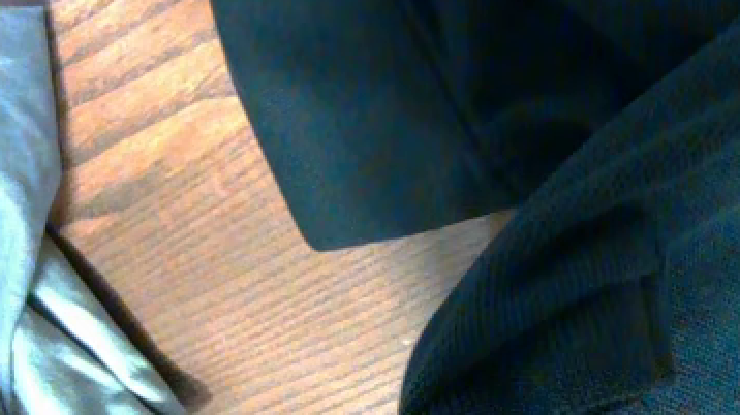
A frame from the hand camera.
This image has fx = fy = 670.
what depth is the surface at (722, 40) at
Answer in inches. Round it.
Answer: About 4 in.
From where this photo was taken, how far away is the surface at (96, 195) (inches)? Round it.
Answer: About 9 in.
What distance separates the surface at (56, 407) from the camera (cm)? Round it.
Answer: About 22 cm.
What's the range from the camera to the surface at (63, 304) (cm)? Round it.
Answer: About 23 cm.
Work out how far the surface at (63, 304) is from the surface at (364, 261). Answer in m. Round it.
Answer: About 0.11 m.
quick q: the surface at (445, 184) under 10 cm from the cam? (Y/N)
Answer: N.
